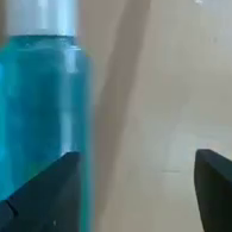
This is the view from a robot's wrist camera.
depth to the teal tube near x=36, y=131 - 4.6 in
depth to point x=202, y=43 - 7.1 in
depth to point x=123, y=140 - 6.3 in
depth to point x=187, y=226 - 7.4 in
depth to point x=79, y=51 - 4.8 in
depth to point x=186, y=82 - 7.0 in
